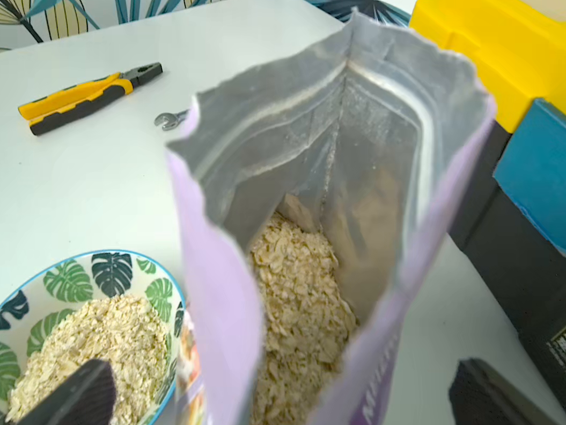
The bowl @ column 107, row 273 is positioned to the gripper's left.
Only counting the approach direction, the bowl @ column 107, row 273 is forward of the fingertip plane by 13.3 centimeters.
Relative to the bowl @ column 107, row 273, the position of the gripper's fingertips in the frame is lower.
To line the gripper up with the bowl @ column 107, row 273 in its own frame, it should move 12.4 centimeters to the left and 8.5 centimeters down.
